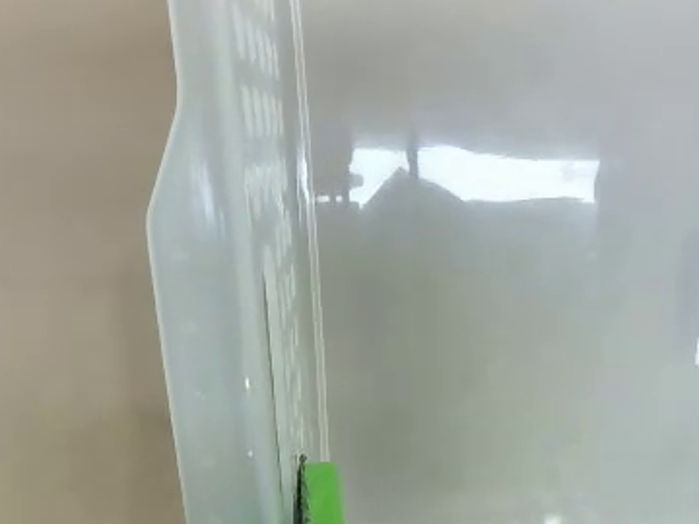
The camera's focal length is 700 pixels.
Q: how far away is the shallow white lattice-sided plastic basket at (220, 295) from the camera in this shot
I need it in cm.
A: 8.7
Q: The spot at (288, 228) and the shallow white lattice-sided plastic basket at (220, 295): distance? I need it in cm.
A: 6.3
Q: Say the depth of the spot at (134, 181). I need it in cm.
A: 17.2
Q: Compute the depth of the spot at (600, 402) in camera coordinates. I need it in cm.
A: 17.9
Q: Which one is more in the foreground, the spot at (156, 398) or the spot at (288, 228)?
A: spot at (288, 228)
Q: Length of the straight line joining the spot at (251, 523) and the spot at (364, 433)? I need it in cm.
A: 8.8
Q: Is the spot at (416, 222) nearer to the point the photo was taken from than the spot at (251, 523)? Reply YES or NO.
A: NO.
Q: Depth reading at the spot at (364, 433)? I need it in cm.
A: 17.9
